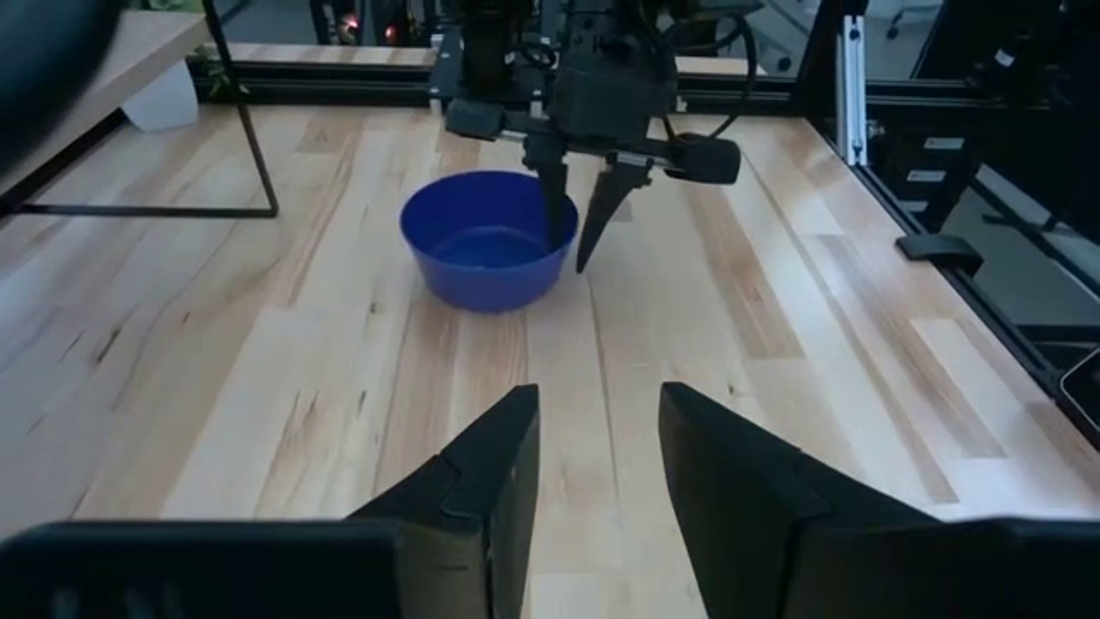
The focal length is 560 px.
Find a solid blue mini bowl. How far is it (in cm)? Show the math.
Location: (475, 232)
Opposite edges: (408, 241), (571, 241)
Apparent size = 571 - 408 = 163 px
Real size ≈ 11.3 cm
Distance = focal length · real size / apparent size = 560 · 11.3 / 163 = 38.8 cm
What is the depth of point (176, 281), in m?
0.38
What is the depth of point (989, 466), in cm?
30.0
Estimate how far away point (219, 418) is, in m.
0.30
